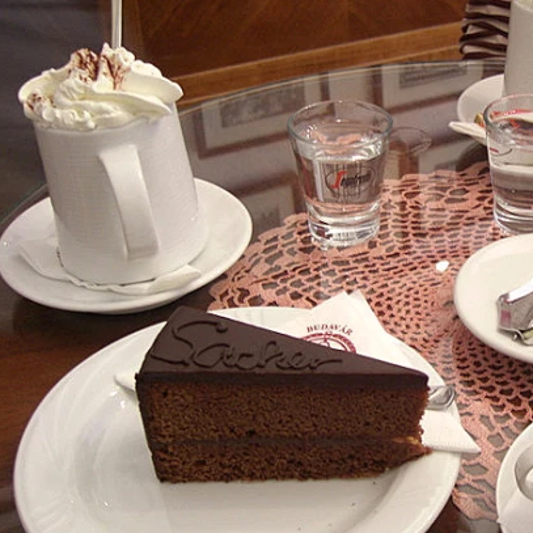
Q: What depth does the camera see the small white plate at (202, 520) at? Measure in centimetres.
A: 63.0 cm
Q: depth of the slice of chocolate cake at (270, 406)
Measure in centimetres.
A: 65.5 cm
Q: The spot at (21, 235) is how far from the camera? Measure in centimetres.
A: 78.3 cm
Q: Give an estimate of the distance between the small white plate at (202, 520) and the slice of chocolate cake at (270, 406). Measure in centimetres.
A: 6.0 cm
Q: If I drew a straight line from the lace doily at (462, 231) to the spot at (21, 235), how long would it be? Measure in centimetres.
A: 24.6 cm
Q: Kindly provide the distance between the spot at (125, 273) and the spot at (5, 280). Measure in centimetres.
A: 6.2 cm
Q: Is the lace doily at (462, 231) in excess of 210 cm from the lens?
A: no
